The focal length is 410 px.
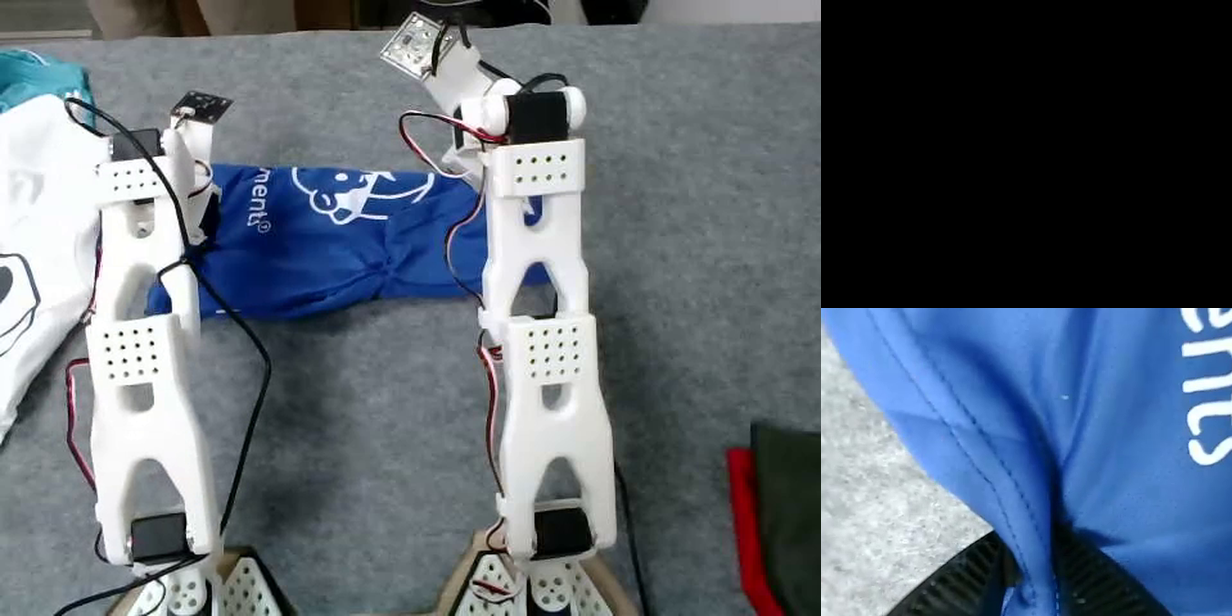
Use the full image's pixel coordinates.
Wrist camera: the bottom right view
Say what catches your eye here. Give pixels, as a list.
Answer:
- blue shirt [1158,371]

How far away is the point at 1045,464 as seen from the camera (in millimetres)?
101

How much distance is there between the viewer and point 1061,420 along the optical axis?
96 millimetres

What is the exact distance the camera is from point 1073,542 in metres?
0.108

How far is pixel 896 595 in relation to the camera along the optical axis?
0.119 m

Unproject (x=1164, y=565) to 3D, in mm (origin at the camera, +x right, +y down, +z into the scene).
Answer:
(35, 26, 104)

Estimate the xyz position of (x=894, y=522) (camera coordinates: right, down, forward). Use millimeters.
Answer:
(-34, 16, 109)

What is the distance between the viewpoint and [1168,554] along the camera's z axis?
103 mm

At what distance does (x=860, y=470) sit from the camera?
10.4cm

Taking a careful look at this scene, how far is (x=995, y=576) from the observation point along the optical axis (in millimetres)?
106

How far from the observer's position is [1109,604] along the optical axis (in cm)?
9.0
